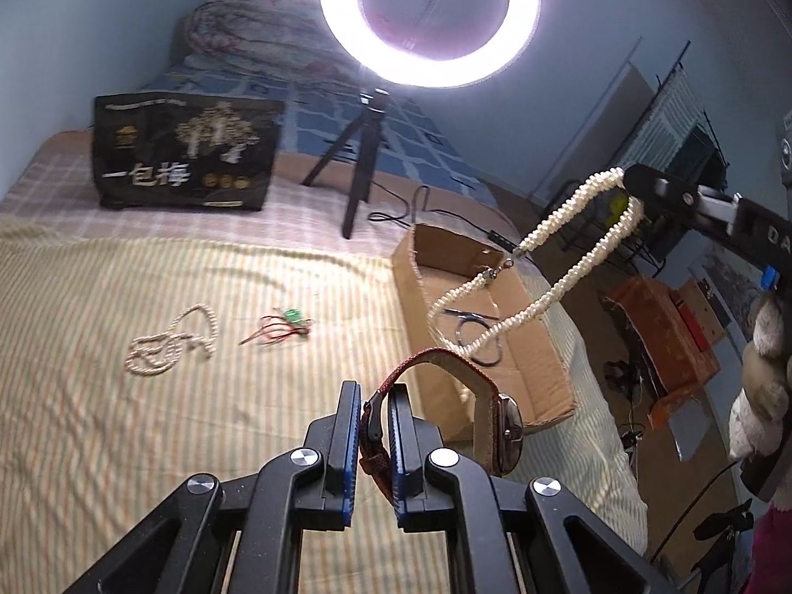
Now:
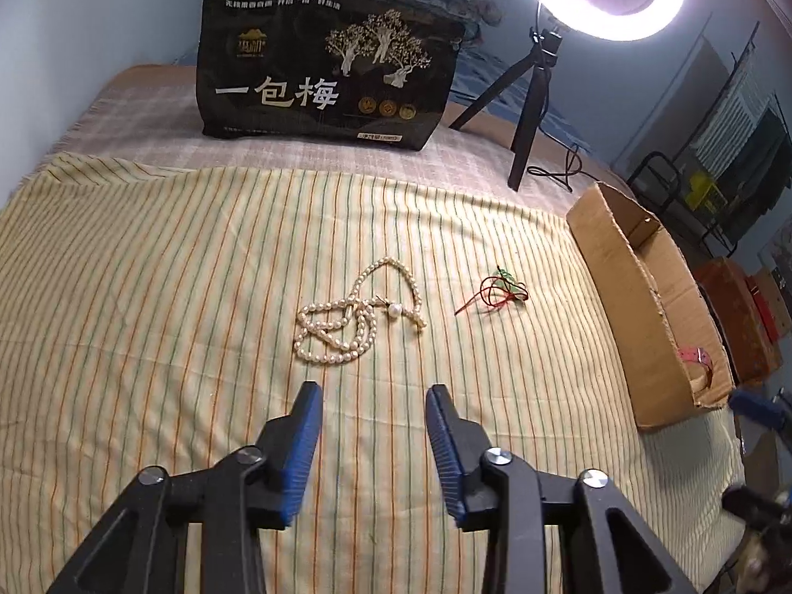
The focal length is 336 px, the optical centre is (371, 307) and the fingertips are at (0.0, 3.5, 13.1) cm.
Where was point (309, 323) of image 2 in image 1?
[138, 348]
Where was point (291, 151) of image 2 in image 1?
[155, 221]
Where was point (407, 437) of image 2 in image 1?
[188, 425]
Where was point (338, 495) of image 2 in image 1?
[140, 455]
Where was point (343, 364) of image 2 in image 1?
[154, 375]
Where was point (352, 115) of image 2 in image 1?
[200, 189]
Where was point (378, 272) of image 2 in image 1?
[190, 314]
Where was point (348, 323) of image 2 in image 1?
[162, 349]
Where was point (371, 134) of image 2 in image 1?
[216, 202]
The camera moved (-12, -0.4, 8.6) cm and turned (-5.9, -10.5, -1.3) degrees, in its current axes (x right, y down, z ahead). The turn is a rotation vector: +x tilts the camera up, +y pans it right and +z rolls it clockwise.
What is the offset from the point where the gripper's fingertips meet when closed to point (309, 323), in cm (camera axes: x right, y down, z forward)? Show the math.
In image 1: (138, 348)
Lens distortion: too large to triangulate
Depth ≈ 18.3 cm
Right of the camera = (x - centre x) * depth / focal length = (309 - 371) * 18.3 / 336 = -3.4 cm
Down from the camera = (y - centre y) * depth / focal length = (323 - 307) * 18.3 / 336 = 0.9 cm
Offset = (right, down, depth) - fingertips = (-3.4, 0.9, 18.3) - (0.0, 3.5, 13.1) = (-3.4, -2.6, 5.2) cm
Between the fingers? no
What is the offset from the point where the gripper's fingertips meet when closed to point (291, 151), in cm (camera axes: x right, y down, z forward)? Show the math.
In image 1: (155, 221)
Lens distortion: too large to triangulate
Depth ≈ 27.2 cm
Right of the camera ≈ -7.1 cm
Down from the camera ≈ -13.9 cm
Offset = (right, down, depth) - fingertips = (-7.1, -13.9, 27.2) - (0.0, 3.5, 13.1) = (-7.1, -17.4, 14.1) cm
Between the fingers? no
